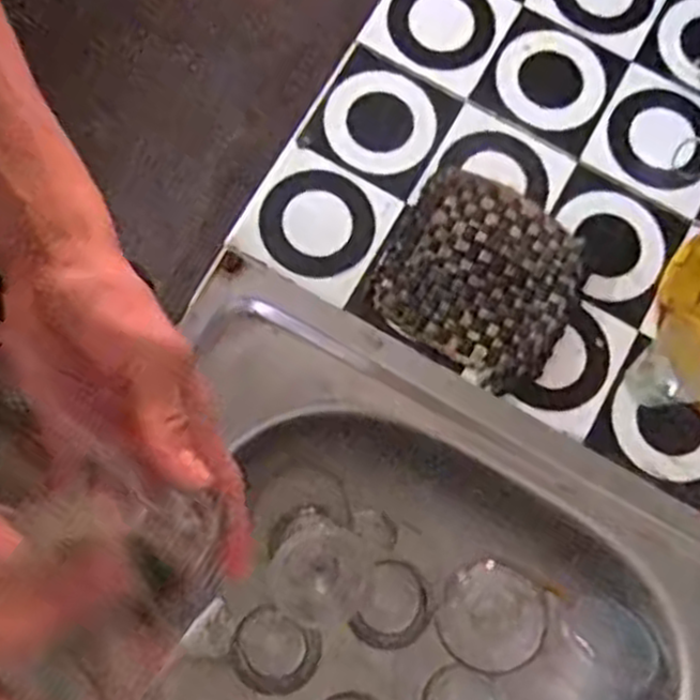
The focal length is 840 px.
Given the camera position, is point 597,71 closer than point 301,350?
No

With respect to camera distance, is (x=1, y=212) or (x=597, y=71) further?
(x=597, y=71)

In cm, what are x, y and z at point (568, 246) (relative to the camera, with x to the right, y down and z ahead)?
(16.4, -7.7, 63.3)

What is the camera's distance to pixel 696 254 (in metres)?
0.639

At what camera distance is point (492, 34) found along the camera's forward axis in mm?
675

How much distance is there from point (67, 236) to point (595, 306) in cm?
41.2

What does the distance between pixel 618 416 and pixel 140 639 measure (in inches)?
17.05

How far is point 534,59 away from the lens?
671mm

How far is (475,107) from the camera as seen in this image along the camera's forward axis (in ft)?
2.154

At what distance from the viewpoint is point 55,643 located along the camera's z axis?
0.265 m

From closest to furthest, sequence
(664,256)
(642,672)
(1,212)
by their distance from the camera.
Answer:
(1,212), (642,672), (664,256)

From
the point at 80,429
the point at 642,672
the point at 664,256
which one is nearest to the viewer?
the point at 80,429

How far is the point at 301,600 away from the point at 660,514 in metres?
0.254

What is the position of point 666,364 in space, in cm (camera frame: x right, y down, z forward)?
(22.6, 1.0, 60.5)

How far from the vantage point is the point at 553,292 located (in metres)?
0.624

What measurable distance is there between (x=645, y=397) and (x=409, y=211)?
0.716 feet

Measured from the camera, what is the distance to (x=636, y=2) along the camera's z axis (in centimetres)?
69.0

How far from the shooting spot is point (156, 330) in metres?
0.329

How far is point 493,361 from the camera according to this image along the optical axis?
2.002ft

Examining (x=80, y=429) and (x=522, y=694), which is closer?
(x=80, y=429)

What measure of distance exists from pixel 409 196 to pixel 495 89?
0.374 feet

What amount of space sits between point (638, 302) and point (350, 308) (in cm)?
21.3

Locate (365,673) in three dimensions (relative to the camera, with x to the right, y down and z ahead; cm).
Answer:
(1.2, 26.0, 67.1)
